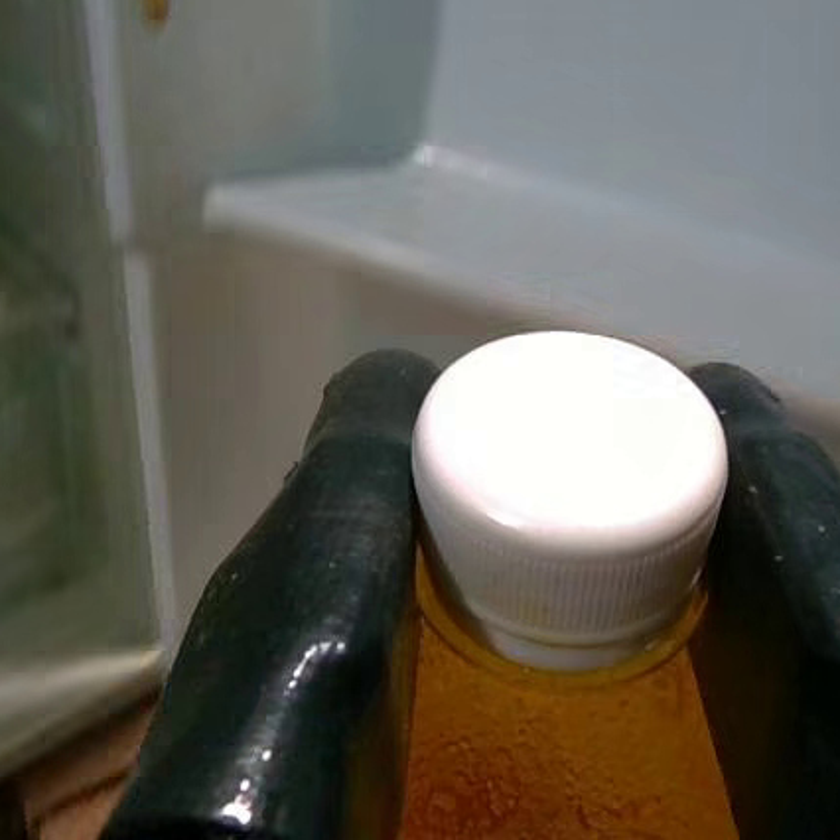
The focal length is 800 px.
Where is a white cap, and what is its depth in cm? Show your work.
Position in the image: (570, 460)
Edges: (414, 440), (709, 530)
Apparent span = √((709 − 414)² + (530 − 440)²) = 308 px
True span ≈ 2.6 cm
Depth = focal length × true span ÷ apparent span = 800 × 2.6 ÷ 308 = 6.8 cm
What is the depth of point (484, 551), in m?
0.07
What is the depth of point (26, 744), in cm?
45.9
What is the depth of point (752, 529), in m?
0.07
